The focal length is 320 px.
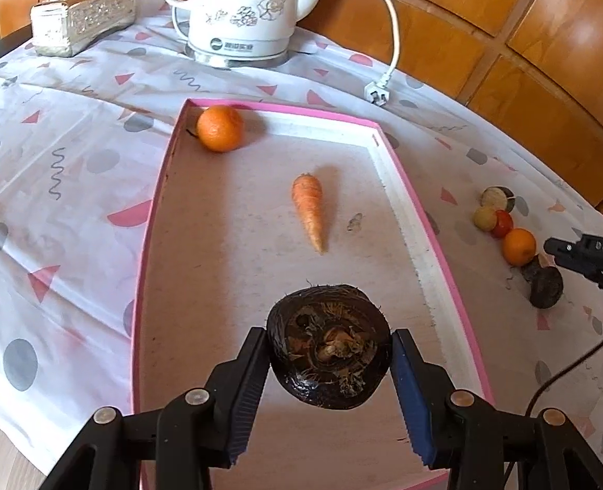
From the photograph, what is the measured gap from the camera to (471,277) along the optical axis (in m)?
0.252

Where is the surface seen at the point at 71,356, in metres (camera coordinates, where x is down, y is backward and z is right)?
(0.060, -0.136, -0.129)

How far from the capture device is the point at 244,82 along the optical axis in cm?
33.9

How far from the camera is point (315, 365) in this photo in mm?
95

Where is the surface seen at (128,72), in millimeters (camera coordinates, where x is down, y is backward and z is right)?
(-212, -313, -219)

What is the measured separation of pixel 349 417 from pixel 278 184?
174 millimetres

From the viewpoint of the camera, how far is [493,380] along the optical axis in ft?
0.631

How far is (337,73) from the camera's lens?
0.424 meters

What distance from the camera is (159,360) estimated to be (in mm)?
150

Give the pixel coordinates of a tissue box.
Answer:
(84,16)

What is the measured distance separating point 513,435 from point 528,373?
0.213 metres

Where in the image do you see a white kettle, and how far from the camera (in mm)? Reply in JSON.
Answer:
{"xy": [243, 3], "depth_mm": 298}

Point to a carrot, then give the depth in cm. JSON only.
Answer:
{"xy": [310, 209], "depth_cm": 22.1}

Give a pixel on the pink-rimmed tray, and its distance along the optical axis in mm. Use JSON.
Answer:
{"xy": [155, 224], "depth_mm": 178}

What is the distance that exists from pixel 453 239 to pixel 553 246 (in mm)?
122

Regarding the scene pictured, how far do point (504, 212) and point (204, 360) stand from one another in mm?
320

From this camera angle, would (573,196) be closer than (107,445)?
No

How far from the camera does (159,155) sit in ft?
0.794

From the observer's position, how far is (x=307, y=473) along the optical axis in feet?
0.434

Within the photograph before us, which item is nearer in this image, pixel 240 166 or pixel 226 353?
pixel 226 353

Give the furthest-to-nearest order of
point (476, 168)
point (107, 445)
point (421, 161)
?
point (476, 168), point (421, 161), point (107, 445)
